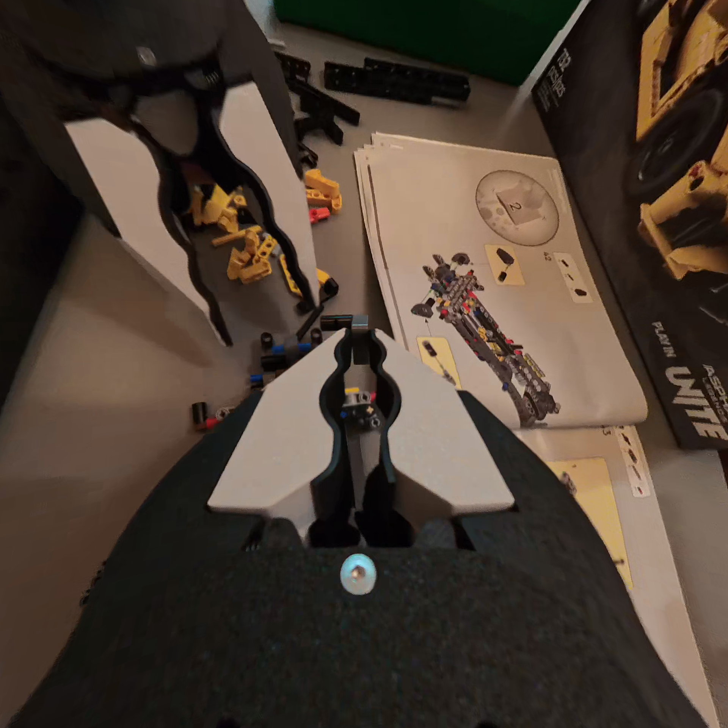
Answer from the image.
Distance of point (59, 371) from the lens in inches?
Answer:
7.2 inches.
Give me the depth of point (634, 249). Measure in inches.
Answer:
10.0 inches.
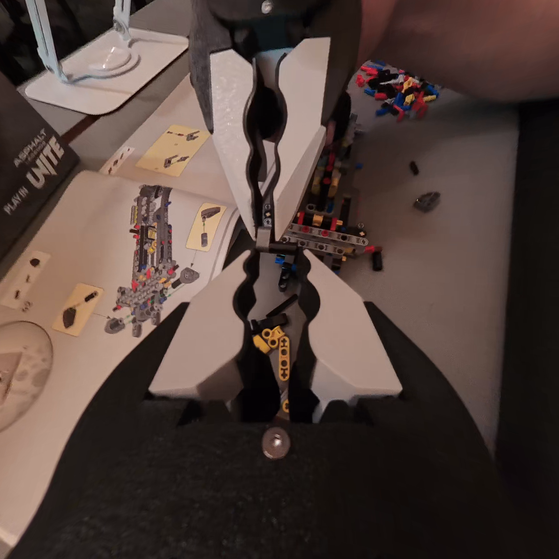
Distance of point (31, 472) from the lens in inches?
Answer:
6.0 inches.
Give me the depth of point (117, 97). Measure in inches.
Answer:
12.9 inches.
